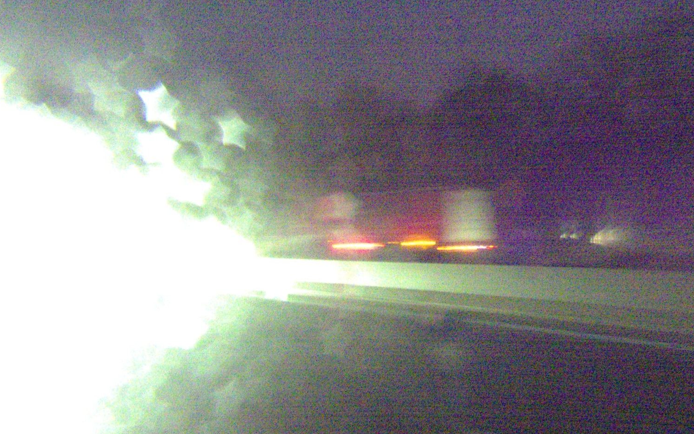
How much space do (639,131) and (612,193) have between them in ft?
31.0

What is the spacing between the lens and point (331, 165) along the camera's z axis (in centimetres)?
7231

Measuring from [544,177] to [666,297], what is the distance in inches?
1451

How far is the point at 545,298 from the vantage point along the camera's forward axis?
27.0 ft

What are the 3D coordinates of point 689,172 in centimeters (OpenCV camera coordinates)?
(2600, -328, 3378)

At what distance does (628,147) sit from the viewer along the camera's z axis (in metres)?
44.0

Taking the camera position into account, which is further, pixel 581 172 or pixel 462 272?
pixel 581 172

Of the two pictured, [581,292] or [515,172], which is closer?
[581,292]

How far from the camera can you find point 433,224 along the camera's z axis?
24.5 meters

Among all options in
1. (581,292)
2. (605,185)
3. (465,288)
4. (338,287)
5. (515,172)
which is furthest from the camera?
(515,172)

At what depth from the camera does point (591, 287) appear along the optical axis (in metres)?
7.71

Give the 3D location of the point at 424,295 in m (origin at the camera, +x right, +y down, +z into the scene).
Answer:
(1.73, 1.70, 10.13)

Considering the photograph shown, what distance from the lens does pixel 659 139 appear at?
138 feet

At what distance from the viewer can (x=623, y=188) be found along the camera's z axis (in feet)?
112

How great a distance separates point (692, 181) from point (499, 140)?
16425 millimetres

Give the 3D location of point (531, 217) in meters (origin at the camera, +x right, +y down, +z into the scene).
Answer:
(14.69, 0.02, 35.98)

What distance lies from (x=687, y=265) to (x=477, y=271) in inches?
142

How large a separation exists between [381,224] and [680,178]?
21.6 m

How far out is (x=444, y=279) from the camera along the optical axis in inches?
388

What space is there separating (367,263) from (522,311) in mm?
4215

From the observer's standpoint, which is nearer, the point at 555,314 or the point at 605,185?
the point at 555,314

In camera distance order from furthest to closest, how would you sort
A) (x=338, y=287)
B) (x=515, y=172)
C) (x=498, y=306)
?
(x=515, y=172)
(x=338, y=287)
(x=498, y=306)

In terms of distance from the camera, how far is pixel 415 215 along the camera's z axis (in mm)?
25394
